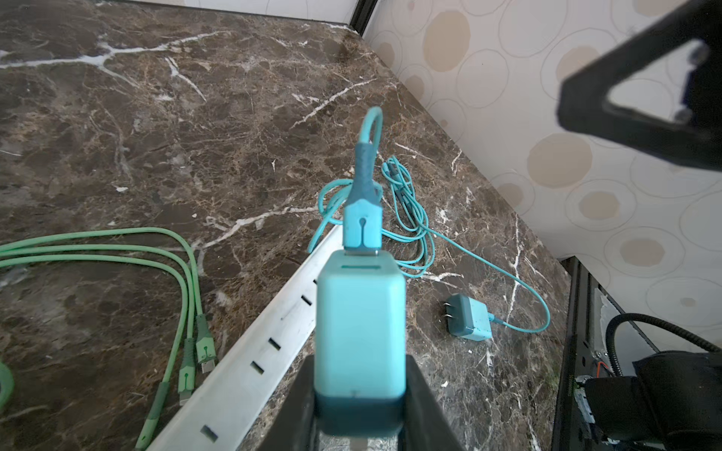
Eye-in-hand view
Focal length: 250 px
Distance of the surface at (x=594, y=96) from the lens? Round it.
Roughly 9 cm.
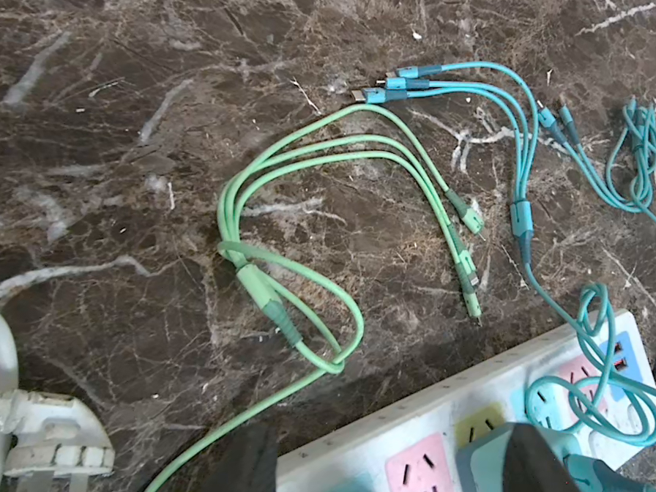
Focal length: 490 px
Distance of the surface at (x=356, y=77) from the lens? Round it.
Roughly 30 cm.
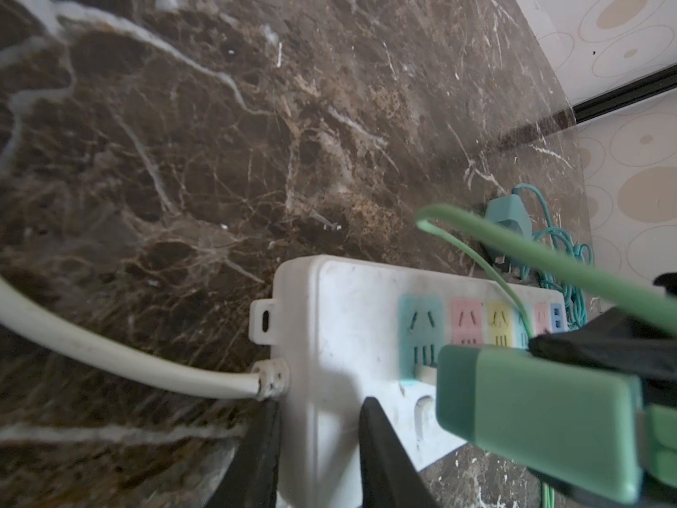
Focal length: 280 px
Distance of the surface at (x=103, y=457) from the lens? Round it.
Roughly 7 cm.
